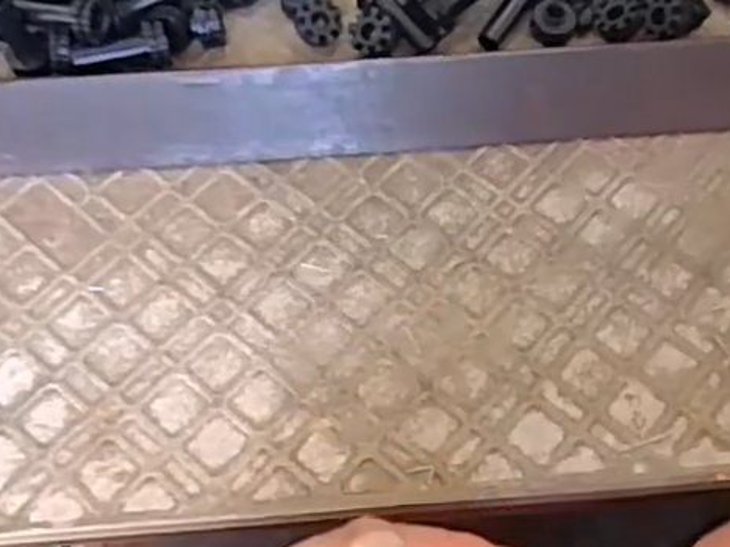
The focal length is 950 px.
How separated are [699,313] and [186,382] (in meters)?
0.18

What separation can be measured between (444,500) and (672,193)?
0.15 metres

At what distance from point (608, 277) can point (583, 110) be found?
0.08 metres

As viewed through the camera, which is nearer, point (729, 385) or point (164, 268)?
point (729, 385)

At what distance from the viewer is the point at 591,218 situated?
0.36 meters

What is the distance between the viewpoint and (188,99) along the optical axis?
373 mm

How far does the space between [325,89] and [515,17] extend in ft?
0.31

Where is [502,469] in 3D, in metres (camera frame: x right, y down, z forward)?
(0.046, 0.065, 0.309)

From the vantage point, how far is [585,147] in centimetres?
37.5

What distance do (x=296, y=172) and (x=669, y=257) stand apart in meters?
0.15

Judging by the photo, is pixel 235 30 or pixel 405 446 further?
pixel 235 30

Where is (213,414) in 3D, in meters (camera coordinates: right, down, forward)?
(-0.051, 0.048, 0.329)

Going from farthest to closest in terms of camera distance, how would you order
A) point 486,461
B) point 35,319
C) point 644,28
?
point 644,28
point 35,319
point 486,461

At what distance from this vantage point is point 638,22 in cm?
39.3

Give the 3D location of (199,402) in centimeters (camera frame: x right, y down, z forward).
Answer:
(-5.6, 4.5, 33.2)

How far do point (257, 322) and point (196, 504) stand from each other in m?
0.07

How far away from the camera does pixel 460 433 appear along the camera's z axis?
0.32 m

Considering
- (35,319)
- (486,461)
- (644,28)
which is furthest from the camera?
(644,28)

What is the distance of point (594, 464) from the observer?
1.010ft

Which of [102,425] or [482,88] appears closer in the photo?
[102,425]

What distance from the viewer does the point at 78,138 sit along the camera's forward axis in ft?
1.25

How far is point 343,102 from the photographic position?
1.232 ft

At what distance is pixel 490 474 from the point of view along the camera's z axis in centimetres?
30.8
